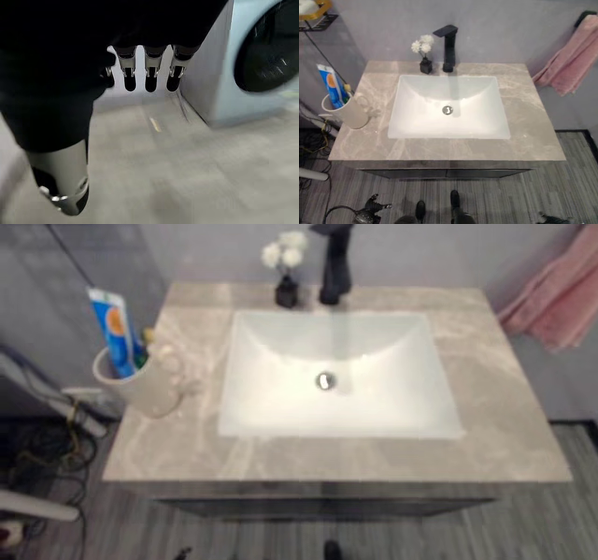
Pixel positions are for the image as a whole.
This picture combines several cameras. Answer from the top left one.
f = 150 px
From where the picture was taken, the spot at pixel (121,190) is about 63 centimeters away.
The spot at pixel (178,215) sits 53 centimeters from the camera.
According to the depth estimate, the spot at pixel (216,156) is 70 centimeters from the camera.
